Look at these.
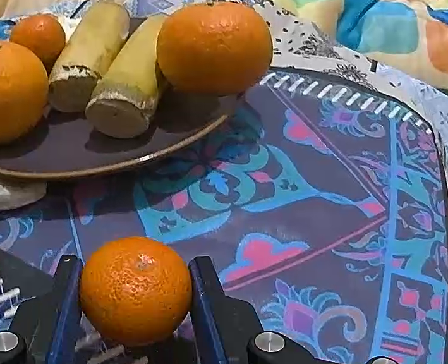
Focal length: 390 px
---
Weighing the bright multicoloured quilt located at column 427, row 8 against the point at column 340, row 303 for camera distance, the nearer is the point at column 340, row 303.
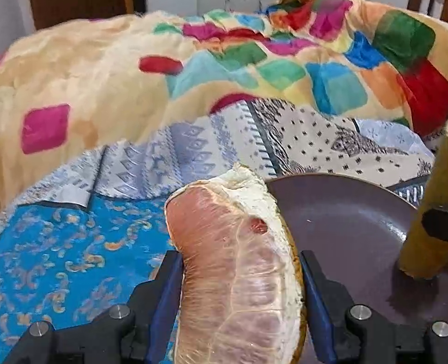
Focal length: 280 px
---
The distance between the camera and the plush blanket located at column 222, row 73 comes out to 414 millimeters.
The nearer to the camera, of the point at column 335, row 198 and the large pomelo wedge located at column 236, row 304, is the large pomelo wedge located at column 236, row 304.
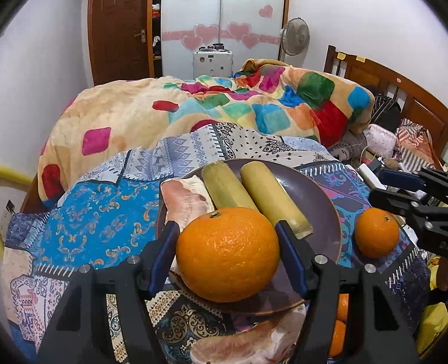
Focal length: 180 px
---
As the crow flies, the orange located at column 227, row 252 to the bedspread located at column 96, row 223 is 189 millimeters.
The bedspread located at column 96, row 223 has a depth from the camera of 180 millimeters.
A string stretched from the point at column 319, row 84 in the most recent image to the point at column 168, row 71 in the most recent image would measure 1612 millimeters.
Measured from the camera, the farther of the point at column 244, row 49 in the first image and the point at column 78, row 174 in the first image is the point at column 244, row 49 in the first image.
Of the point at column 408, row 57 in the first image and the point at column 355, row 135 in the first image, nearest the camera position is the point at column 355, row 135 in the first image.
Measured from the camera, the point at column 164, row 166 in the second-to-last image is 347 millimeters away.
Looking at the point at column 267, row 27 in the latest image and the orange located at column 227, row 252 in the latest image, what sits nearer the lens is the orange located at column 227, row 252 in the latest image.
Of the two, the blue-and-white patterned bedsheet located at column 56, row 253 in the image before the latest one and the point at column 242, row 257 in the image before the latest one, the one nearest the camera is the point at column 242, row 257 in the image before the latest one.
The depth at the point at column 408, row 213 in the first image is 185 millimeters.
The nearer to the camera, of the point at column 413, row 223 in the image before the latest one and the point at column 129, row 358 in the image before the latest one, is the point at column 129, row 358 in the image before the latest one.
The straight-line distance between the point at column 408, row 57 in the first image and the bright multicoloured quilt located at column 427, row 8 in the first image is 165 millimeters.
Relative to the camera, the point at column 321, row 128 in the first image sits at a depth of 231 millimeters.
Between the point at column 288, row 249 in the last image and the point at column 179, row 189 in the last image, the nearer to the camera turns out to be the point at column 288, row 249 in the last image.
